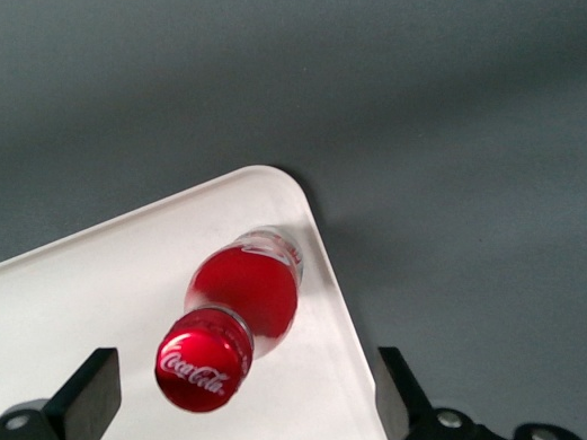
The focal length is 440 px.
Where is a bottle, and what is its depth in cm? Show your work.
Position in the image: (240, 297)
Opposite edges: (185, 296), (279, 342)
Span in pixels = √((279 − 185)² + (342 − 296)²) = 105 px
True span ≈ 4.6 cm
Depth = focal length × true span / span in pixels = 440 × 4.6 / 105 = 19.3 cm
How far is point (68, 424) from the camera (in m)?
0.107
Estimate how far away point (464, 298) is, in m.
0.299
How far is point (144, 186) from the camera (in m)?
0.312
